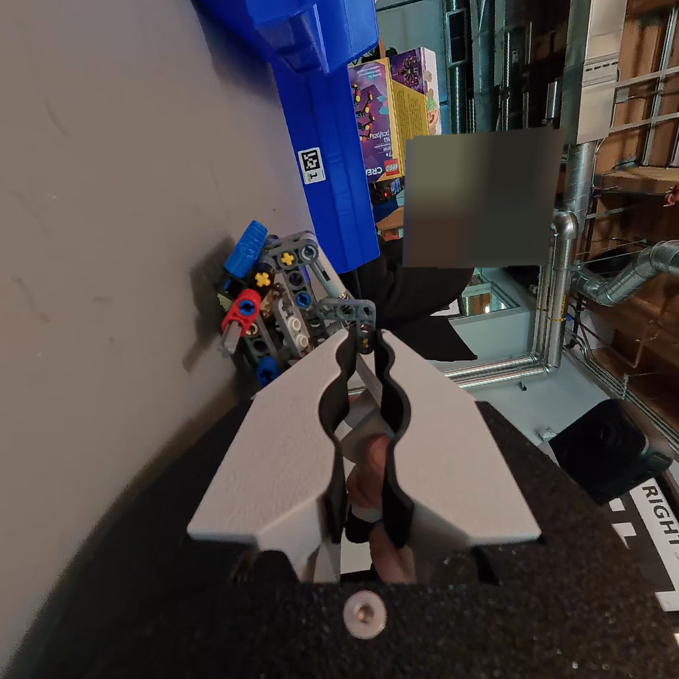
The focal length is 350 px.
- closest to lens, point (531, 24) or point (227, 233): point (227, 233)
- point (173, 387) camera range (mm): 104
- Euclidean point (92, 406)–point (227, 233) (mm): 109
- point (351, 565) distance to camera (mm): 2087
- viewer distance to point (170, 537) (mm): 63
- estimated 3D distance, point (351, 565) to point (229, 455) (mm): 2441
